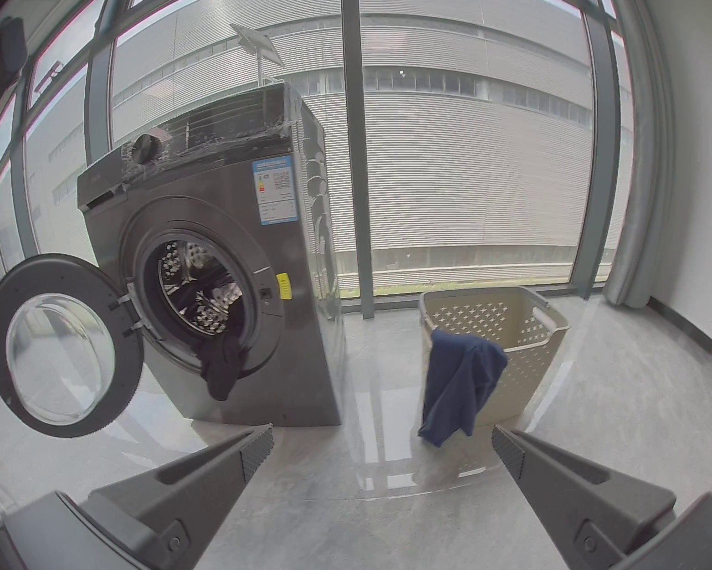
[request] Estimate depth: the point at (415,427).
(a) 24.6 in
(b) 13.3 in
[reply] a
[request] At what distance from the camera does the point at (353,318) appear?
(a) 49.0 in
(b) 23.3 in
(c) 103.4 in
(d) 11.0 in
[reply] a
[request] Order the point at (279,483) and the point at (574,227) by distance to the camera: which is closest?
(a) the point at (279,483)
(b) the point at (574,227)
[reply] a
